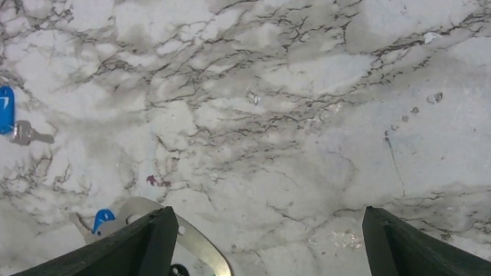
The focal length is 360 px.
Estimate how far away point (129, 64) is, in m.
0.298
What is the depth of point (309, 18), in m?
0.241
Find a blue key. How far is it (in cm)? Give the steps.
Position in the image: (4, 95)
Opposite edges: (4, 86), (4, 133)
Span in the image = 133 - 86 = 47 px
Actual span ~ 4.8 cm
Depth = focal length * actual span / span in the image = 360 * 4.8 / 47 = 36.8 cm
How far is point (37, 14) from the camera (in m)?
0.331
